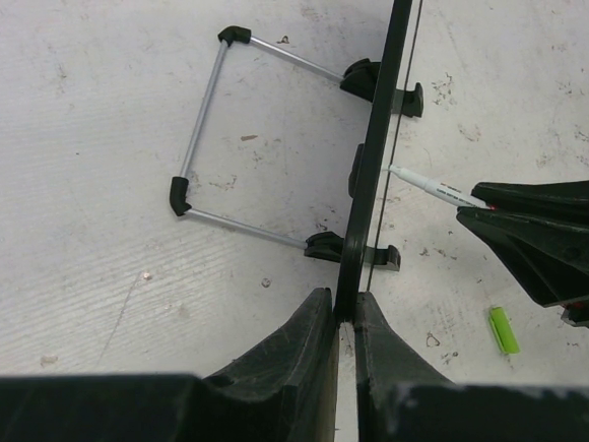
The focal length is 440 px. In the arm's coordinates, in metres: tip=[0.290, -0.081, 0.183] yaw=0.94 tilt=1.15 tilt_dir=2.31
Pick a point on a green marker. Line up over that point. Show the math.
Green marker: pixel (498, 320)
Spot straight below the gripper: (254, 323)
Offset right in the picture ≈ 0.207 m
Offset up in the picture ≈ 0.009 m
Picture right, in the arm's axes = (cos(yaw), sin(yaw)) = (cos(0.94), sin(0.94)) = (0.590, 0.808)
Picture up, in the arm's axes = (-sin(yaw), cos(yaw)) = (-0.808, 0.590)
Move = offset right × picture right + offset up × picture up = 0.207 × (0.590, 0.808) + 0.009 × (-0.808, 0.590) = (0.115, 0.173) m
Goal = tip + move = (0.290, -0.081) + (0.115, 0.173) = (0.405, 0.092) m
Distance to move = √(0.115² + 0.173²) = 0.208 m
Lined up already (within 0.02 m)? 0.208 ≥ 0.02, so no
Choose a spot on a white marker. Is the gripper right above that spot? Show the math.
White marker: pixel (436, 188)
Spot straight below the gripper: (254, 323)
Offset right in the picture ≈ 0.100 m
Offset up in the picture ≈ 0.088 m
Picture right, in the arm's axes = (cos(yaw), sin(yaw)) = (cos(0.94), sin(0.94)) = (0.590, 0.808)
Picture up, in the arm's axes = (-sin(yaw), cos(yaw)) = (-0.808, 0.590)
Move = offset right × picture right + offset up × picture up = 0.100 × (0.590, 0.808) + 0.088 × (-0.808, 0.590) = (-0.012, 0.133) m
Goal = tip + move = (0.290, -0.081) + (-0.012, 0.133) = (0.278, 0.052) m
Distance to move = √((-0.012)² + 0.133²) = 0.134 m
Lined up (within 0.02 m)? 0.134 ≥ 0.02, so no
